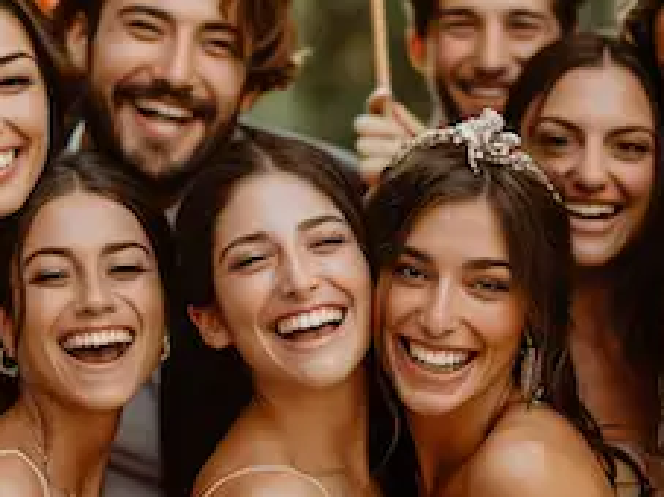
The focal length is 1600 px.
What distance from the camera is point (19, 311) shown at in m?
3.61

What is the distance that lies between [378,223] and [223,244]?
36 cm

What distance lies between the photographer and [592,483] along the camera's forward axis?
3.32 meters

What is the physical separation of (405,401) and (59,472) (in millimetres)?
790

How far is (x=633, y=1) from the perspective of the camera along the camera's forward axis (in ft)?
15.5

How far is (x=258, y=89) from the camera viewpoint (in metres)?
4.95

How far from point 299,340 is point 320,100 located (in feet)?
36.5

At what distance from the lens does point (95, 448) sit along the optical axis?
3664 mm

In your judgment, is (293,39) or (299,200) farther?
(293,39)

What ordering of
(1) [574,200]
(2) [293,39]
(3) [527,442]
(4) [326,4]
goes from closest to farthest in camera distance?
(3) [527,442] < (1) [574,200] < (2) [293,39] < (4) [326,4]

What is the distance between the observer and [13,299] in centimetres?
364

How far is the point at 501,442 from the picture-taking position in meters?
3.33

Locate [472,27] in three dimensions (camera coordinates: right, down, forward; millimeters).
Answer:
(449, -708, 5118)

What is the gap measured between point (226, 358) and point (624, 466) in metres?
1.06

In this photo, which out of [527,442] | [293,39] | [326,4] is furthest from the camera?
[326,4]

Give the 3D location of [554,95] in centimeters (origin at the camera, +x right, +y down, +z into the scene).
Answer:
(59, -41, 424)

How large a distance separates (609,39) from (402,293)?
3.95 ft

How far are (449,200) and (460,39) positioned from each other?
170 centimetres

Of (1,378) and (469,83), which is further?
(469,83)

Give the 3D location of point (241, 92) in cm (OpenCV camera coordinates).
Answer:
(-27, -46, 465)

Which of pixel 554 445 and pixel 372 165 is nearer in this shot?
pixel 554 445

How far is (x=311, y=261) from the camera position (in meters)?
3.50

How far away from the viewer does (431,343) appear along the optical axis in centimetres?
350
